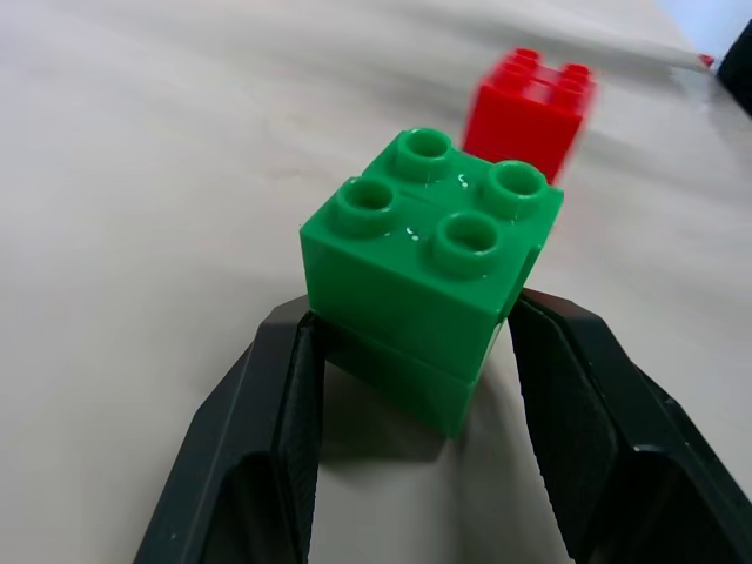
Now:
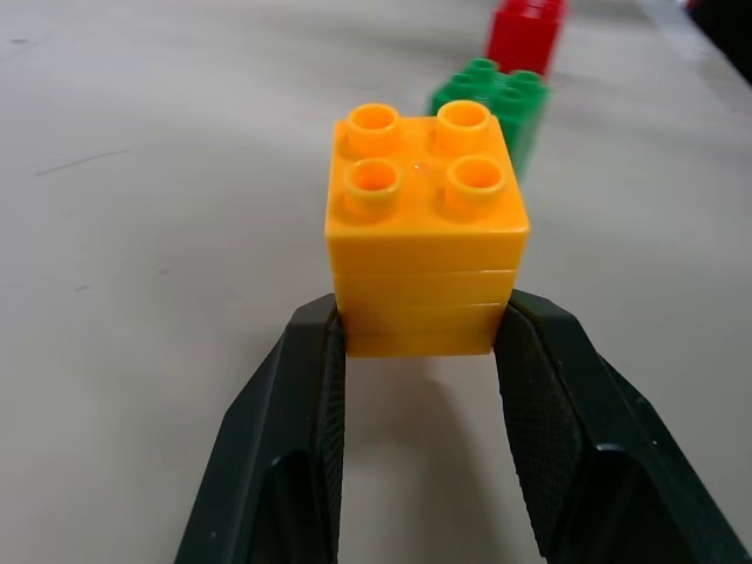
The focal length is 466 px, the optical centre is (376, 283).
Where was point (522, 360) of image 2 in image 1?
on the gripper
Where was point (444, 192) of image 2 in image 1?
moved
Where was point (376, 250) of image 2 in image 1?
moved
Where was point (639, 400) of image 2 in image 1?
on the gripper
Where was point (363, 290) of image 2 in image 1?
moved
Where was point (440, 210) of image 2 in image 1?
moved
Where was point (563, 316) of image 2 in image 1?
on the gripper
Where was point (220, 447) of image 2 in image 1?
on the gripper
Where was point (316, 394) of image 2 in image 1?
on the gripper
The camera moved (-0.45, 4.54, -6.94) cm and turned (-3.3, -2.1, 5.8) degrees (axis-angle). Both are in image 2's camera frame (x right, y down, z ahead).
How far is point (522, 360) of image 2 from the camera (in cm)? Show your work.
Match in image 1: it moves with the camera, so can't triangulate
Depth by eye ≈ 8.1 cm
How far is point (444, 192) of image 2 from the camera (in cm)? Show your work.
Match in image 1: it moved, so can't triangulate
Depth by eye ≈ 7.8 cm
